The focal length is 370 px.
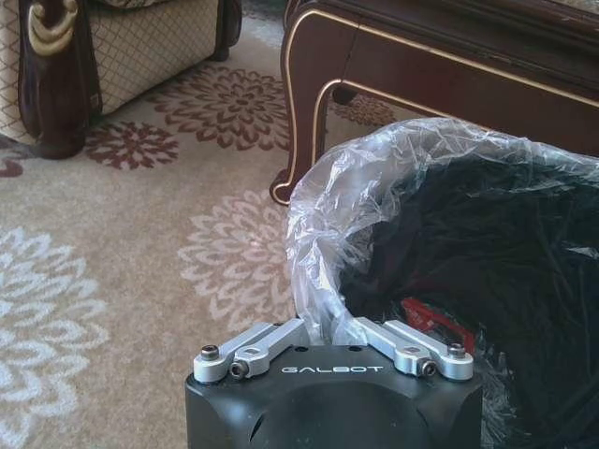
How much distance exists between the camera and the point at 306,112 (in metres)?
0.711

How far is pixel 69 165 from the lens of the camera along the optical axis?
0.789 metres

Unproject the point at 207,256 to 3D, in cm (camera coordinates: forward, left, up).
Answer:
(69.5, 17.7, -5.0)

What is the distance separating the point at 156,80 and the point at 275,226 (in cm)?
59.4

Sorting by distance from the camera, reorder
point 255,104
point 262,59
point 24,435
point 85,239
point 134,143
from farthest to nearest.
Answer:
point 262,59
point 255,104
point 134,143
point 85,239
point 24,435

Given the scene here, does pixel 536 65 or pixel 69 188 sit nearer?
pixel 536 65

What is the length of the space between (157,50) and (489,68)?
82.5 cm

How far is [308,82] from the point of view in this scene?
0.671 m

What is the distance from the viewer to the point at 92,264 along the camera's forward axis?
624 millimetres

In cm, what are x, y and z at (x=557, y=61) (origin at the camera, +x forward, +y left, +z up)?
(54.0, -37.8, 25.0)

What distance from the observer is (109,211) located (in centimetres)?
72.0

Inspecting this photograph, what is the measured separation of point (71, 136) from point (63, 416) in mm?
574

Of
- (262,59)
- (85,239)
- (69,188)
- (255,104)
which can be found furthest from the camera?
(262,59)

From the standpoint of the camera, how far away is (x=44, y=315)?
1.776 ft

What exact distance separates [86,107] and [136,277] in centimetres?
42.5

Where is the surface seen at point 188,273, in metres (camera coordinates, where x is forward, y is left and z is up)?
(0.656, 0.201, -0.077)

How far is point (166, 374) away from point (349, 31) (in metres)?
0.598

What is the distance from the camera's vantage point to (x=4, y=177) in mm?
719

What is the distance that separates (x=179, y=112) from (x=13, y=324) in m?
0.713

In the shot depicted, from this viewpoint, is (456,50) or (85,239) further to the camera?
(85,239)

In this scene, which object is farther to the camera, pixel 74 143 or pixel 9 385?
pixel 74 143

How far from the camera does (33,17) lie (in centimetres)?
60.9

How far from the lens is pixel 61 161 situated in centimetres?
79.2
